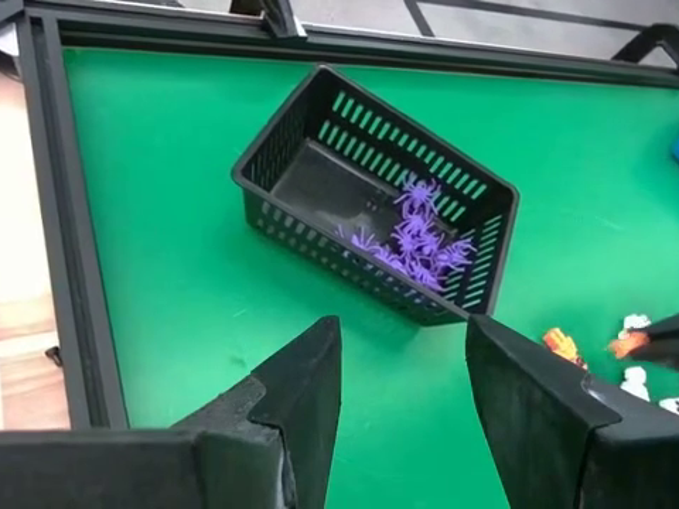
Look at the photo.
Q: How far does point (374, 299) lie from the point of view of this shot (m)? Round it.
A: 0.28 m
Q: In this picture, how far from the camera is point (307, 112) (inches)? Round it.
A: 11 in
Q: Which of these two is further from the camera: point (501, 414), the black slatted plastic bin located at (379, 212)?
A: the black slatted plastic bin located at (379, 212)
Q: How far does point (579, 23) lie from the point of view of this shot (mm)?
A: 2707 mm
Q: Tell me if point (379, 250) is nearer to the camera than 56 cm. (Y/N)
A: Y
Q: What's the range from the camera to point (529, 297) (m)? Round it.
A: 0.33 m
